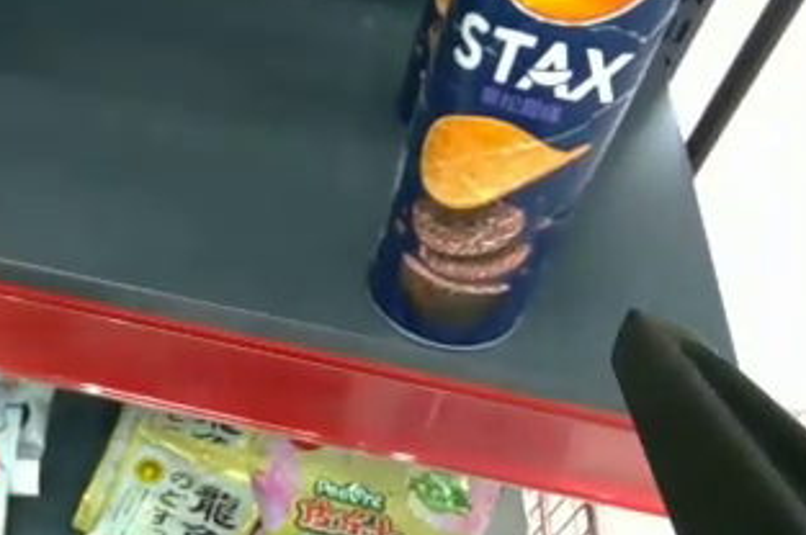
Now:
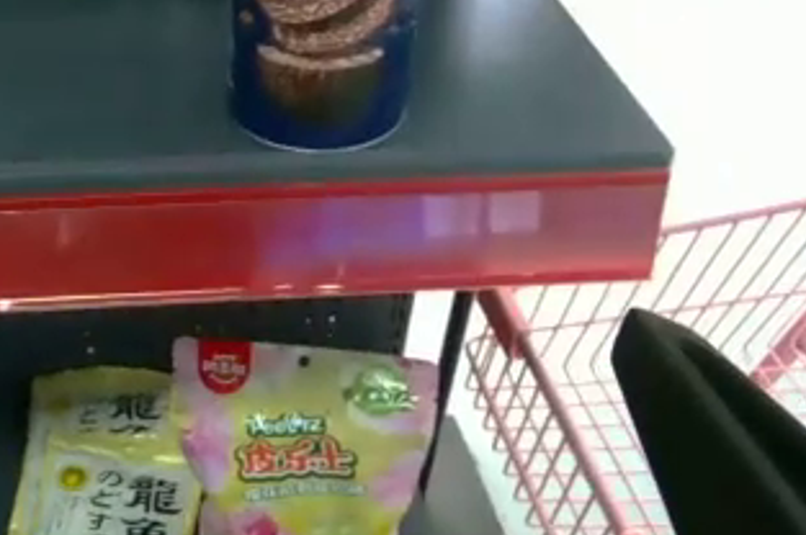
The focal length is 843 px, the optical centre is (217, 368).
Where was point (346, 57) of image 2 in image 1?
[475, 286]
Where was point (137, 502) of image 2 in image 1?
[200, 509]
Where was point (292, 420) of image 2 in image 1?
[356, 491]
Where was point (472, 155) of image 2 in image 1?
[564, 383]
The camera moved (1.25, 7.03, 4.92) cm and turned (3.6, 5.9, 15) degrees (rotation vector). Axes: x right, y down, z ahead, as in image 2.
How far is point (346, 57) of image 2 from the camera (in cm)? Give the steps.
Same point in image 1: (475, 286)
Lens distortion: small
With the camera's turn undone = (475, 286) rotated by (-3.6, -5.9, -15) degrees = (360, 289)
Parallax in y = 289 − 57 = 232 px
Pixels from centre = 289 − 368 = -79 px
Depth = (focal length × move down − pixels from centre × move ahead) / parallax = (843 × 7.03 − (-79) × 4.92) / 232 = (5926.29 − (-388.68)) / 232 = 6314.97 / 232 = 27.2 cm
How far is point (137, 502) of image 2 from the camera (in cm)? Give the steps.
Same point in image 1: (200, 509)
Lens distortion: small
With the camera's turn undone = (200, 509) rotated by (-3.6, -5.9, -15) degrees = (158, 575)
Parallax in y = 575 − 502 = 73 px
Pixels from centre = 575 − 368 = 207 px
Depth = (focal length × move down − pixels from centre × move ahead) / parallax = (843 × 7.03 − 207 × 4.92) / 73 = (5926.29 − 1018.44) / 73 = 4907.85 / 73 = 67.2 cm
